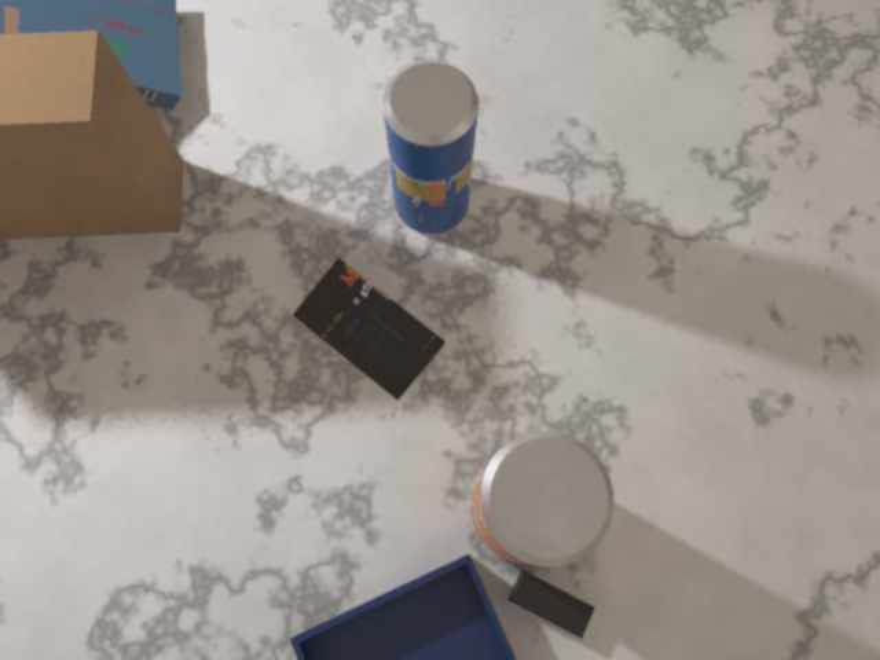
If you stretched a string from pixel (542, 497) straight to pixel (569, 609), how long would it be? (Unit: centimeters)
12.9 cm.

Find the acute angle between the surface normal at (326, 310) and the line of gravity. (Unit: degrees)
10°.

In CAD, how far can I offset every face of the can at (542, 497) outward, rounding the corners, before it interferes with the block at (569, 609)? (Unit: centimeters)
0.4 cm.

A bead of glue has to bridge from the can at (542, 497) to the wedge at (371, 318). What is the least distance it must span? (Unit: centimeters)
7.4 cm.

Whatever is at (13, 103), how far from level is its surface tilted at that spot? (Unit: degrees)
0°.

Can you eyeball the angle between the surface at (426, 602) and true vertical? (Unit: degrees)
90°.

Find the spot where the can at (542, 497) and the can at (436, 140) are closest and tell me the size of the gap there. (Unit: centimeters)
16.1 cm.

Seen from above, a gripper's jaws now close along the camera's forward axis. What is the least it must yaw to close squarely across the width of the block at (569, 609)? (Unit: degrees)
27°.

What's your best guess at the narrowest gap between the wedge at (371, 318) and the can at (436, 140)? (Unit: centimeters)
4.9 cm.

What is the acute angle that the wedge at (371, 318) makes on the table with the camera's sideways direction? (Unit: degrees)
39°.

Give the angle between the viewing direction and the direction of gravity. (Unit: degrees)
15°.

